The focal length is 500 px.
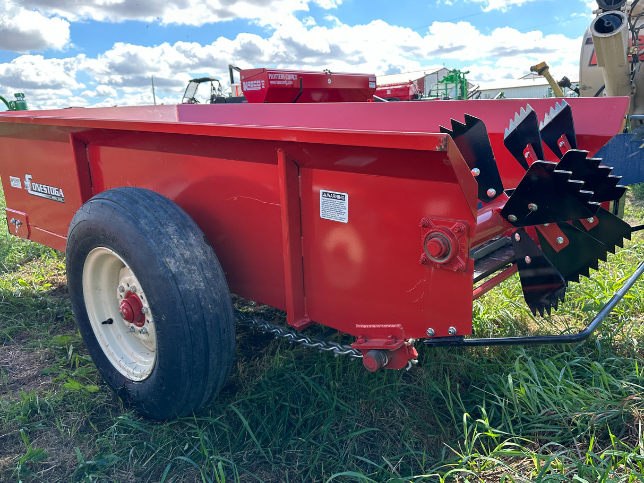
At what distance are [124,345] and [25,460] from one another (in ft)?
1.96

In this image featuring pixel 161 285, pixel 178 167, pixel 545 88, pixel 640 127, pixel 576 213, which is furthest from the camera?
pixel 545 88

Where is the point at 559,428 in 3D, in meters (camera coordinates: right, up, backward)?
(0.99, -0.77, -2.05)

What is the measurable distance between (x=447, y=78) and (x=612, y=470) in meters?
20.9

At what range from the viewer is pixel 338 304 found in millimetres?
1983

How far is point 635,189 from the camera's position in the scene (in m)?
6.05

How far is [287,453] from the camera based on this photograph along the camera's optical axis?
2126mm

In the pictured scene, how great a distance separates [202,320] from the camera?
199 cm

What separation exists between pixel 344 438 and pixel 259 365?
69 cm

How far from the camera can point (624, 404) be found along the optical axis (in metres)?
2.07

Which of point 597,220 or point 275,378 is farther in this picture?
point 275,378

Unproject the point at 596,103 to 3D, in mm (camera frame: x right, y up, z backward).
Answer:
(1326, 668, -2375)

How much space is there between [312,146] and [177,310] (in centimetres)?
81

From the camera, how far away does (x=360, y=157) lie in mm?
1731

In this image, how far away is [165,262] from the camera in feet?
6.51

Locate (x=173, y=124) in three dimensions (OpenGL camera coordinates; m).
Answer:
(-0.63, 0.50, -2.17)

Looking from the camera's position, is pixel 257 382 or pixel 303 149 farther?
pixel 257 382

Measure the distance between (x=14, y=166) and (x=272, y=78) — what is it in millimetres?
2429

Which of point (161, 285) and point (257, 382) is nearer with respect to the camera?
point (161, 285)

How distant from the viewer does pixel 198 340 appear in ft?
6.53

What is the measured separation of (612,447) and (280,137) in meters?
1.76

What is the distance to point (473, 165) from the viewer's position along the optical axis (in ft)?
5.54

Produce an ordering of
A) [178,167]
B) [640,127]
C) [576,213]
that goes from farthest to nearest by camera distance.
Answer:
[640,127] > [178,167] > [576,213]
